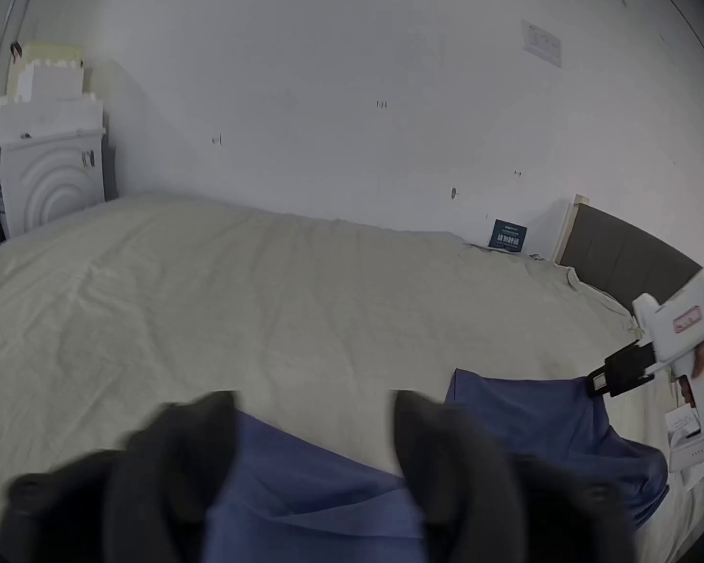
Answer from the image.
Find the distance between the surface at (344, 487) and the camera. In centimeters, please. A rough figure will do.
The camera is 21 cm from the surface at (344, 487).
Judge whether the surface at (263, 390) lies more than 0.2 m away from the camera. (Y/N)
Y
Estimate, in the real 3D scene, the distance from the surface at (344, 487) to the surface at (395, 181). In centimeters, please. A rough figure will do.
Around 100 cm, point to point.
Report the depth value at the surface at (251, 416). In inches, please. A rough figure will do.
Close to 10 in.
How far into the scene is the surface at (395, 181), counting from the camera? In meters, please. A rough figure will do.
Roughly 1.01 m from the viewpoint.
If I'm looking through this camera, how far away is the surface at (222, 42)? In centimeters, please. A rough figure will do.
The depth is 73 cm.
